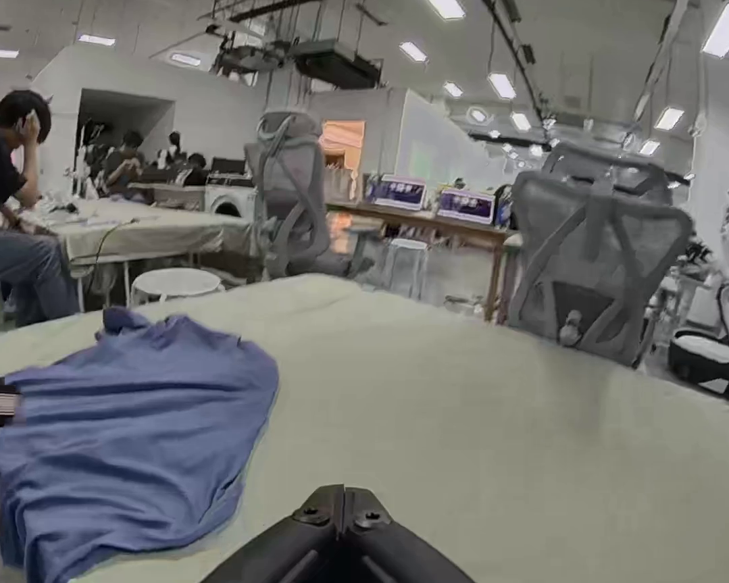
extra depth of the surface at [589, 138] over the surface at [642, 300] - 20.4 ft
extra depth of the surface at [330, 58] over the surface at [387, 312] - 16.1 ft
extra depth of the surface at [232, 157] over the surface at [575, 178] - 20.2 ft
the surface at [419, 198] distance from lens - 7.3 ft
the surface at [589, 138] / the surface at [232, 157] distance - 24.8 ft
